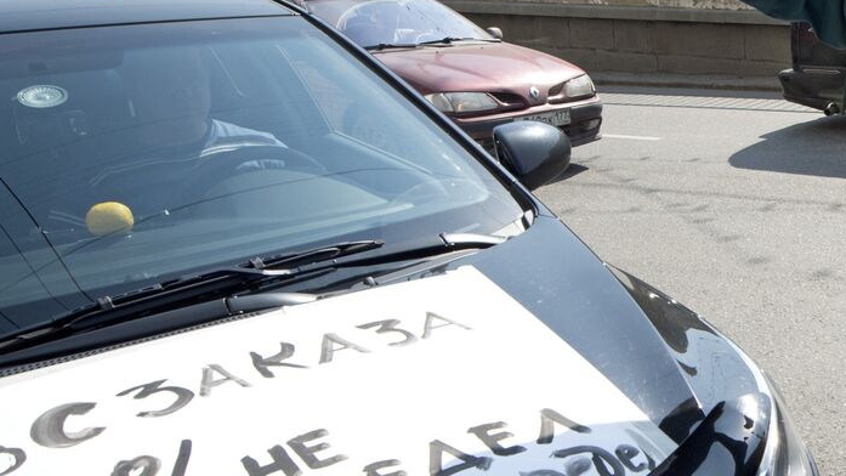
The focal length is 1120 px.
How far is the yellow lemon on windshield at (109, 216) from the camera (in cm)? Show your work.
Opposite edges: (84, 218), (134, 218)
Actual size ≈ 10.2 cm
Size in pixels = 134 - 84 = 50 px
Distance from the camera = focal length × actual size / size in pixels = 1120 × 10.2 / 50 = 228.5 cm
